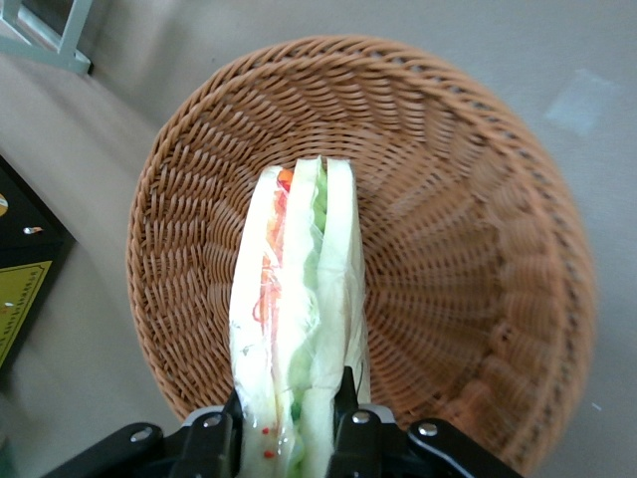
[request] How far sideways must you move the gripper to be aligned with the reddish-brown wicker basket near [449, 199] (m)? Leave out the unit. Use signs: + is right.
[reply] 0.091
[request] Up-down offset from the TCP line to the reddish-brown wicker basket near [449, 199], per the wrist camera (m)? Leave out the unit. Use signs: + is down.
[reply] -0.067
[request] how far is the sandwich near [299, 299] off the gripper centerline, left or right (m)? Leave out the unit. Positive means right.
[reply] 0.004
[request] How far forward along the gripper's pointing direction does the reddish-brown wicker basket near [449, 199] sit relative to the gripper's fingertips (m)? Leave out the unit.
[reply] 0.084
